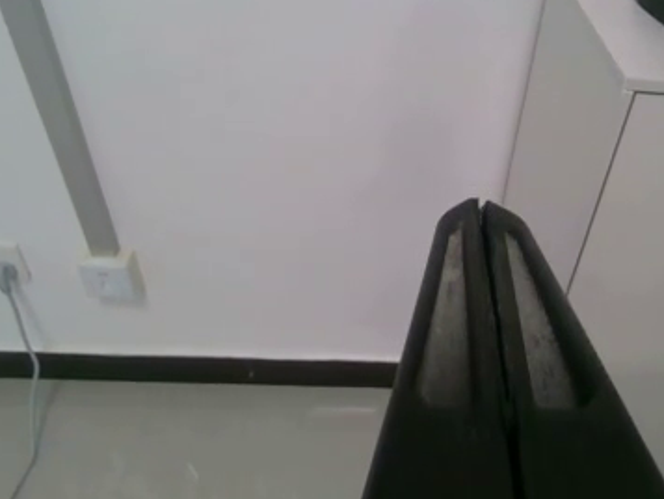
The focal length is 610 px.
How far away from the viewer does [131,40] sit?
0.79 metres

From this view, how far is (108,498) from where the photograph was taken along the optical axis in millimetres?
1056

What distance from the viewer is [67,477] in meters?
1.08

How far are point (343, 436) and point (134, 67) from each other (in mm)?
700

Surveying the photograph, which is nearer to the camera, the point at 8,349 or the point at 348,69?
the point at 348,69

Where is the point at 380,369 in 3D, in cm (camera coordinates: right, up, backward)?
(9.3, -22.6, -114.4)

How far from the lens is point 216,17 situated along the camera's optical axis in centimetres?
75.9

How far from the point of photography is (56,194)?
3.060 feet

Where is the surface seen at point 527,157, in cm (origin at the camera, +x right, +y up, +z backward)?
(25.0, 11.9, -74.9)

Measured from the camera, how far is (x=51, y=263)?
3.360 ft

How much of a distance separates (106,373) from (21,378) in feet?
0.51

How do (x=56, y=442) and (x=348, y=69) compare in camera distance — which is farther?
(x=56, y=442)

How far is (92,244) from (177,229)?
0.410 ft

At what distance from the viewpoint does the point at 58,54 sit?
807 millimetres

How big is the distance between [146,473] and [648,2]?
1.02 m

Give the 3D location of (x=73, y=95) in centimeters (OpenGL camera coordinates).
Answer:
(-32.7, 19.8, -83.8)

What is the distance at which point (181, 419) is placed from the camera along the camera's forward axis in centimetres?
114.3

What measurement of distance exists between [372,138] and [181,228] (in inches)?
12.96

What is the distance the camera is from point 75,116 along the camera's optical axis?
85.5 cm

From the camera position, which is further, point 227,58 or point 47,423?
point 47,423

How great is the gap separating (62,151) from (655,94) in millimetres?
744
